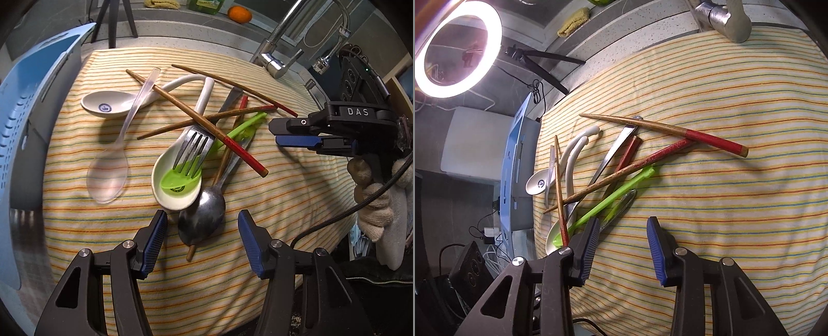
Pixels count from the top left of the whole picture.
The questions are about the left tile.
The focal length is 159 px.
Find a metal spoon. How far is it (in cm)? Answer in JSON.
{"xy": [202, 218], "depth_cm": 11.5}
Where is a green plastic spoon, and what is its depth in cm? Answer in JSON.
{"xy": [180, 180], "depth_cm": 13.0}
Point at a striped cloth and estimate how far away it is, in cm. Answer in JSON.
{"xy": [258, 186], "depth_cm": 16.4}
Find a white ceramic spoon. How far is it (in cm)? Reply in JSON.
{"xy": [178, 199], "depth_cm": 11.8}
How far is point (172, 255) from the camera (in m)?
0.113
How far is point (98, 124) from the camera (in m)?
0.133
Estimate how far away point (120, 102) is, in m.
0.141
